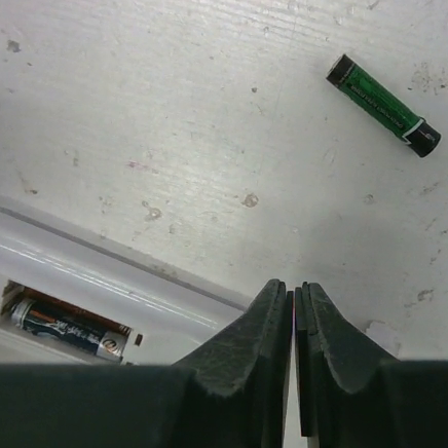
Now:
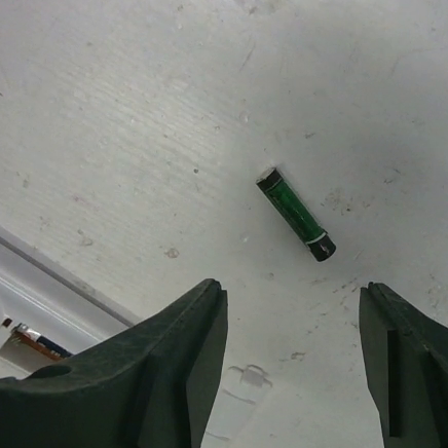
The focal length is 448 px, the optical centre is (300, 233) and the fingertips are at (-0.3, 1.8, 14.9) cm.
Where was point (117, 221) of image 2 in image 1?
[181, 179]
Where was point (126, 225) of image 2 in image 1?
[192, 181]
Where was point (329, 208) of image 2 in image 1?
[419, 90]
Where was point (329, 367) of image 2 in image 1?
out of view
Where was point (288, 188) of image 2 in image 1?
[365, 73]
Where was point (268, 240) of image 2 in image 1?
[356, 153]
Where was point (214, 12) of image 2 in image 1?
out of view
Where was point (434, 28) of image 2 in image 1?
out of view
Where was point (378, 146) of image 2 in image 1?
out of view
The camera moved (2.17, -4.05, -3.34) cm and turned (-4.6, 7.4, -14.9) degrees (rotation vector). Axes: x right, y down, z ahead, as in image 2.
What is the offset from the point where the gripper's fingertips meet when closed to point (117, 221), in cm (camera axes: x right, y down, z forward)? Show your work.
Match in image 1: (181, 179)
Lens distortion: small
With the camera's turn undone = (181, 179) rotated by (4.6, -7.4, 14.9) degrees = (139, 101)
Shift in y = 101 - 221 = -120 px
Pixels from centre = 101 - 233 = -132 px
Depth = (focal length * move down - pixels from centre * move ahead) / shift = (448 * (-4.05) - (-132) * (-3.34)) / (-120) = (-1814.4 - 440.88) / (-120) = -2255.28 / (-120) = 18.8 cm
Right of the camera = (x - centre x) * depth / focal length = (117 - 300) * 18.8 / 448 = -7.7 cm
Down from the camera = (y - centre y) * depth / focal length = (221 - 233) * 18.8 / 448 = -0.5 cm
From the fingertips = (right, down, depth) - fingertips = (-7.7, -0.5, 18.8) - (-0.3, 1.8, 14.9) = (-7.4, -2.3, 3.9) cm
Between the fingers? no
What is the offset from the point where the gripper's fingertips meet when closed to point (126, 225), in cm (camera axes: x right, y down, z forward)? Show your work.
Match in image 1: (192, 181)
Lens distortion: small
With the camera's turn undone = (192, 181) rotated by (4.6, -7.4, 14.9) degrees = (150, 106)
Shift in y = 106 - 225 = -119 px
Pixels from centre = 106 - 233 = -127 px
Depth = (focal length * move down - pixels from centre * move ahead) / shift = (448 * (-4.05) - (-127) * (-3.34)) / (-119) = (-1814.4 - 424.18) / (-119) = -2238.58 / (-119) = 18.8 cm
Right of the camera = (x - centre x) * depth / focal length = (126 - 300) * 18.8 / 448 = -7.3 cm
Down from the camera = (y - centre y) * depth / focal length = (225 - 233) * 18.8 / 448 = -0.3 cm
From the fingertips = (right, down, depth) - fingertips = (-7.3, -0.3, 18.8) - (-0.3, 1.8, 14.9) = (-7.0, -2.1, 3.9) cm
Between the fingers? no
